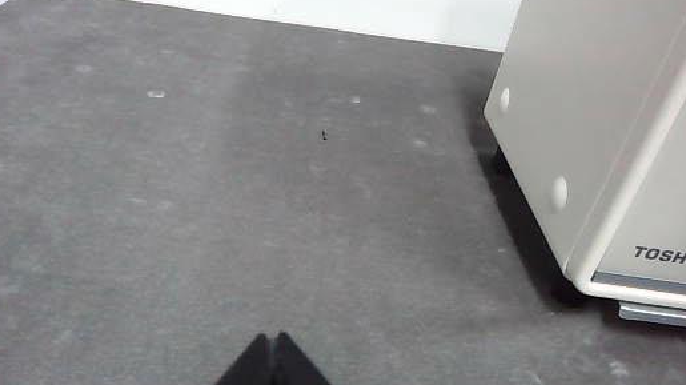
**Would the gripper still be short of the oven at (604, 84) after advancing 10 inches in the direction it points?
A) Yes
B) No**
B

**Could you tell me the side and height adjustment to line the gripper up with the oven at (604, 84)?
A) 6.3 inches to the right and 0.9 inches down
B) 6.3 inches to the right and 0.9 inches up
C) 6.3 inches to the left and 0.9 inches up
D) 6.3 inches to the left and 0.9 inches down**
B

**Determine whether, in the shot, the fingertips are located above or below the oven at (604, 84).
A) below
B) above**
A

